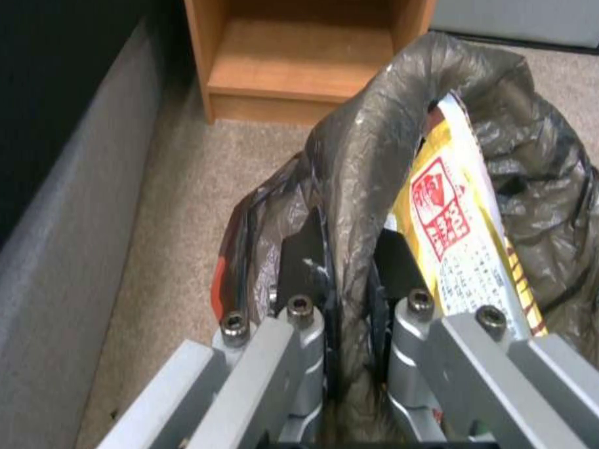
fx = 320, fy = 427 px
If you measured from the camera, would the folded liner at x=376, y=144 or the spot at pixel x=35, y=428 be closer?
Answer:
folded liner at x=376, y=144
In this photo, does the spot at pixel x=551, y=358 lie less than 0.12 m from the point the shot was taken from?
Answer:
Yep
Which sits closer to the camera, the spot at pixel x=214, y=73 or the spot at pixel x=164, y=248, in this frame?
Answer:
spot at pixel x=164, y=248
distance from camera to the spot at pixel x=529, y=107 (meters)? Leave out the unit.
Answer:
0.184
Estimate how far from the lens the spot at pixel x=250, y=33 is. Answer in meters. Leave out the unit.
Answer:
0.678
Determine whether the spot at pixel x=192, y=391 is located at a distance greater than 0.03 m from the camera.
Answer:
Yep
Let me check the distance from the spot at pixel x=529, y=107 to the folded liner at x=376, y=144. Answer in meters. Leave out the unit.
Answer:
0.118
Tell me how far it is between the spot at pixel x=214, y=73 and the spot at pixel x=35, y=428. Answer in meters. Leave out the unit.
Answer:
0.492
